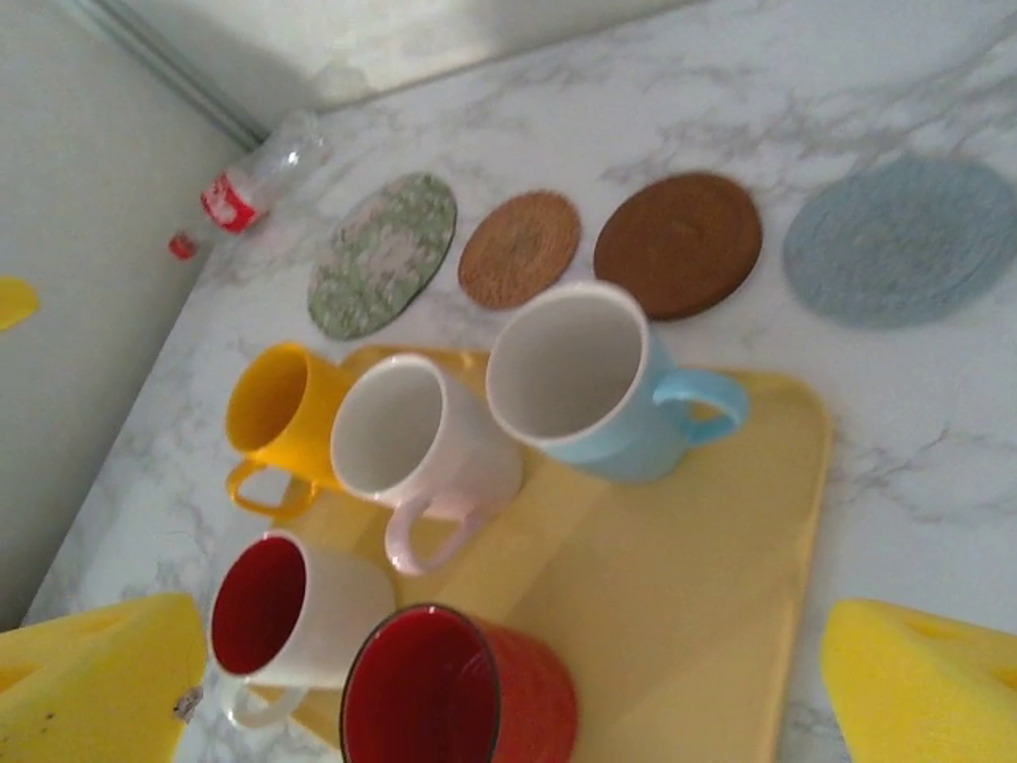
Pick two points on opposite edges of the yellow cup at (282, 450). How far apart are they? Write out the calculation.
Real size ≈ 12.6 cm
Edges: (273, 517), (298, 345)
Size in pixels = √((298 − 273)² + (517 − 345)²) = 174 px
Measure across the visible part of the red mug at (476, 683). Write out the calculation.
Real size ≈ 11.2 cm
Edges: (347, 683), (571, 683)
Size in pixels = 571 − 347 = 224 px
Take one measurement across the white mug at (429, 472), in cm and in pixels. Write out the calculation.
Real size ≈ 11.0 cm
Edges: (358, 380), (474, 531)
Size in pixels = √((474 − 358)² + (531 − 380)²) = 190 px
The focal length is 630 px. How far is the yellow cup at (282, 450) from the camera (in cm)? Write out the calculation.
Depth = focal length × real size / size in pixels = 630 × 12.6 / 174 = 45.6 cm
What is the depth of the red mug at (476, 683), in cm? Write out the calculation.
Depth = focal length × real size / size in pixels = 630 × 11.2 / 224 = 31.5 cm
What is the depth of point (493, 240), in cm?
50.5
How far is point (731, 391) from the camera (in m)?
0.257
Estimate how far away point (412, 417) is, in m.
0.384
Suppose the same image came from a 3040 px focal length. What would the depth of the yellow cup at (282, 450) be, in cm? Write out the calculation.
Depth = focal length × real size / size in pixels = 3040 × 12.6 / 174 = 220.1 cm
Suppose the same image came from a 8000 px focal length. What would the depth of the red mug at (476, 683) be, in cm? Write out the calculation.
Depth = focal length × real size / size in pixels = 8000 × 11.2 / 224 = 400.0 cm
